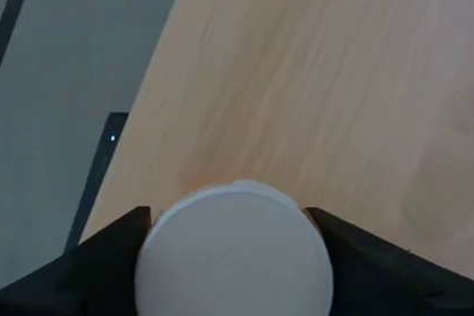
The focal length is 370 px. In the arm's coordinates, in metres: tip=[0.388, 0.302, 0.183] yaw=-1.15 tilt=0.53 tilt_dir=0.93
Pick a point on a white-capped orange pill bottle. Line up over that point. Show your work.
White-capped orange pill bottle: pixel (234, 270)
Spot straight below the gripper: (233, 227)
Offset right in the picture ≈ 0.005 m
Offset up in the picture ≈ -0.008 m
Picture right, in the arm's axes = (cos(yaw), sin(yaw)) = (cos(-1.15), sin(-1.15)) = (0.408, -0.913)
Picture up, in the arm's axes = (-sin(yaw), cos(yaw)) = (0.913, 0.408)
Move = offset right × picture right + offset up × picture up = 0.005 × (0.408, -0.913) + (-0.008) × (0.913, 0.408) = (-0.005, -0.008) m
New position = tip + move = (0.388, 0.302) + (-0.005, -0.008) = (0.383, 0.294) m
Length of the move = √((-0.005)² + (-0.008)²) = 0.009 m
Already lined up (within 0.02 m)? 0.009 < 0.02, so yes
